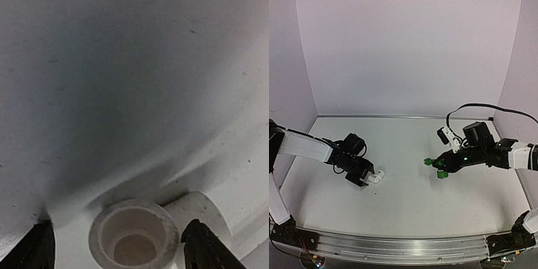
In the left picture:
Input: What left-right and up-down translation of the end effector aligns it with the white fitting at (132, 242), leaving depth alone?
Output: 0.3 centimeters right and 0.2 centimeters down should do it.
